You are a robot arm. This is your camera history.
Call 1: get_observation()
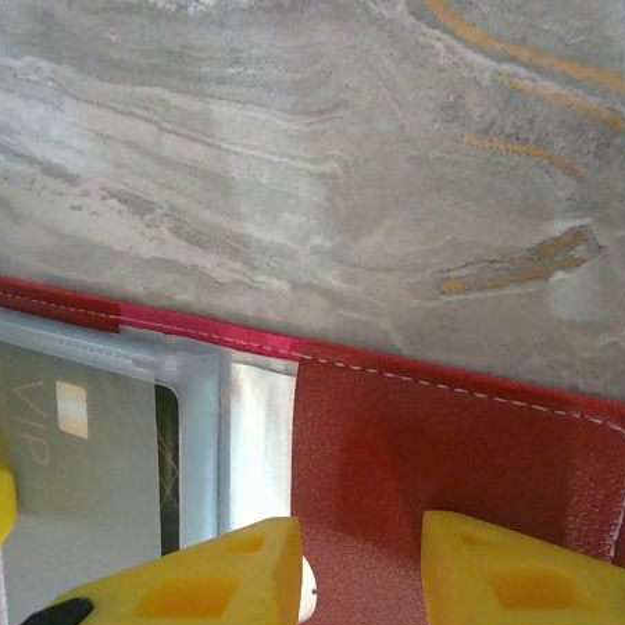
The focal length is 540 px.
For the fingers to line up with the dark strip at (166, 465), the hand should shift 3.9 cm left.
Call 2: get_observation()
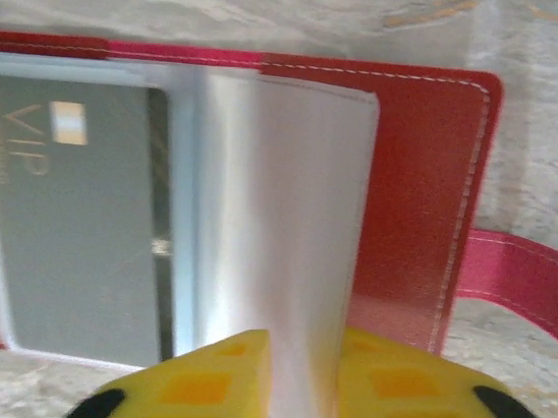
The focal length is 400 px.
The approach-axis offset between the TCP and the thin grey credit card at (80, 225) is 2.9 cm.
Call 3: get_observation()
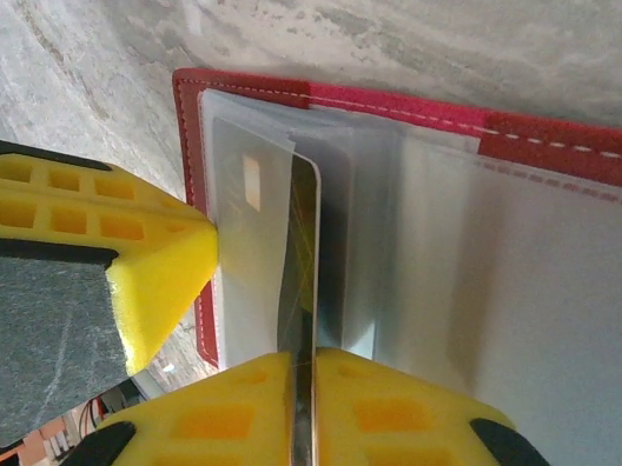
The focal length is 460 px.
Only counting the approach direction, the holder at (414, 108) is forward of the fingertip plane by 0.9 cm.
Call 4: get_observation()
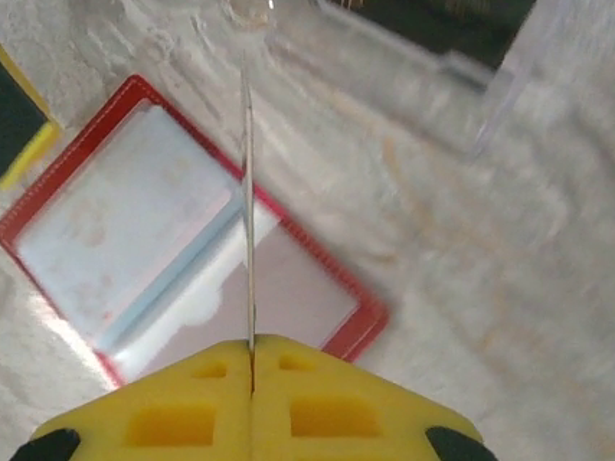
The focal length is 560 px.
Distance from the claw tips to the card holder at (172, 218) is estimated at 15.1 cm.
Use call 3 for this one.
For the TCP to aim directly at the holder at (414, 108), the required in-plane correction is 1.9 cm right and 5.2 cm up.
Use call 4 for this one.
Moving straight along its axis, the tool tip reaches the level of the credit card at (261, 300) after 11.8 cm.
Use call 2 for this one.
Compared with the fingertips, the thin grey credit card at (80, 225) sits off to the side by 6.2 cm left.
